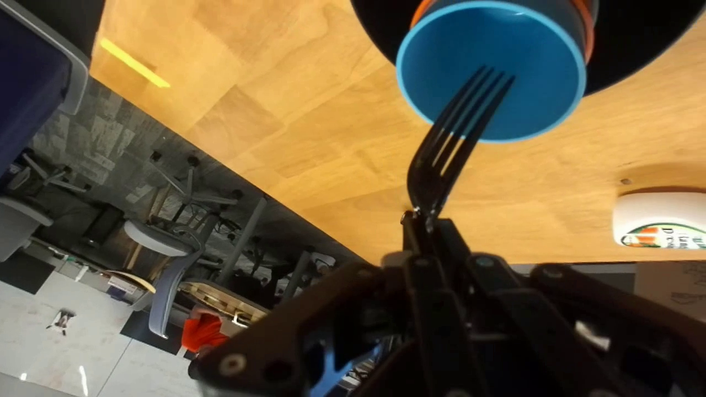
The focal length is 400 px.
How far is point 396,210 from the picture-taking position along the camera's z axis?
0.599 m

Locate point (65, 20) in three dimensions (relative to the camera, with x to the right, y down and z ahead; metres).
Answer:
(-0.822, -0.513, 1.153)

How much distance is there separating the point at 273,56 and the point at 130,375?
5.911m

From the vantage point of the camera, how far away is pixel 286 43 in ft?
1.254

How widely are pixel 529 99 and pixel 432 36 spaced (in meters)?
0.055

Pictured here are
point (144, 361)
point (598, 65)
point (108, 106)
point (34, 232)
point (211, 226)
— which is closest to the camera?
point (598, 65)

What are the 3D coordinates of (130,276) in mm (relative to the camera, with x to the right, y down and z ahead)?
(-1904, 645, 3436)

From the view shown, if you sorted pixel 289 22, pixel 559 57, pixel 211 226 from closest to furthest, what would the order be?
pixel 559 57, pixel 289 22, pixel 211 226

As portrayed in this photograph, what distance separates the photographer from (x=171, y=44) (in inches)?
17.73

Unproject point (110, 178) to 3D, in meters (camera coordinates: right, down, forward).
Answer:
(-2.321, -0.213, 3.848)

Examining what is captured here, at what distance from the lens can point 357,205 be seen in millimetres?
630

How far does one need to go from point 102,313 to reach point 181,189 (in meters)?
3.342

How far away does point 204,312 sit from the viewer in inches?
138.12

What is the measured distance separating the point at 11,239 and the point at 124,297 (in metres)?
1.441

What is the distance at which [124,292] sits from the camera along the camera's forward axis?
500.1cm

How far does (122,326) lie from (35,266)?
4.032ft

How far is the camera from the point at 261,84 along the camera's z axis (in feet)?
1.487

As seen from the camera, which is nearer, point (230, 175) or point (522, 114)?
point (522, 114)

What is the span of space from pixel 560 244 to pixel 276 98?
0.391m

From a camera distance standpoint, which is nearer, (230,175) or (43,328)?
(230,175)

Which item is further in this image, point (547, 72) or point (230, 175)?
point (230, 175)

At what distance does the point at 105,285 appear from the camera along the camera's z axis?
5180 millimetres

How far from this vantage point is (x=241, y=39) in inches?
15.79
